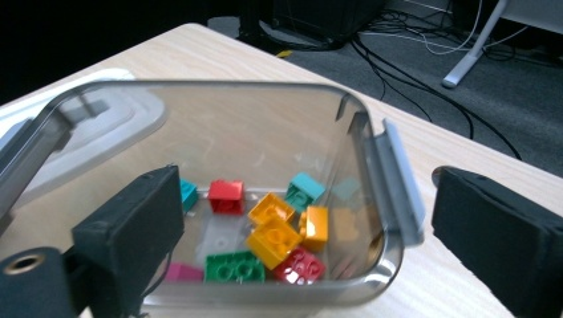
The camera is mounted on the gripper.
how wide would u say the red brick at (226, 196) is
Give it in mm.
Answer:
Approximately 34 millimetres.
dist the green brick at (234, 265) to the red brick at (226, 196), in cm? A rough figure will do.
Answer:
I get 6 centimetres.
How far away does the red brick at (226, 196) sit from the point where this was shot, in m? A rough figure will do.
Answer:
I'd say 0.27 metres.
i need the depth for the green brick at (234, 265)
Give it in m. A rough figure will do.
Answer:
It's 0.24 metres away.
